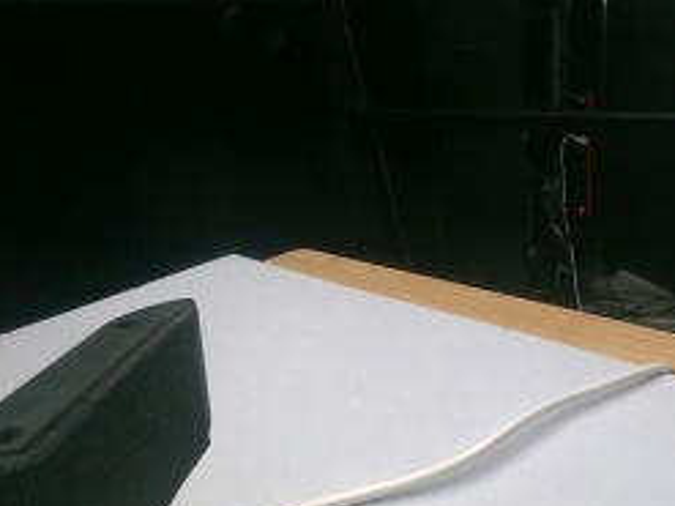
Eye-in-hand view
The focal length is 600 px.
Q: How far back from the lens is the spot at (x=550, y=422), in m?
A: 0.356 metres
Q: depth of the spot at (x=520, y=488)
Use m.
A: 0.305 metres
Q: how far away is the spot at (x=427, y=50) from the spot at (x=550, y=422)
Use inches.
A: 53.4 inches
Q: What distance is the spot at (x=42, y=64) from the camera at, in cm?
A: 94.7 centimetres
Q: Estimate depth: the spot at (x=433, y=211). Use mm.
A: 1749 millimetres
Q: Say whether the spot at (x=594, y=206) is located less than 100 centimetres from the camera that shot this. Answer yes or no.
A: No
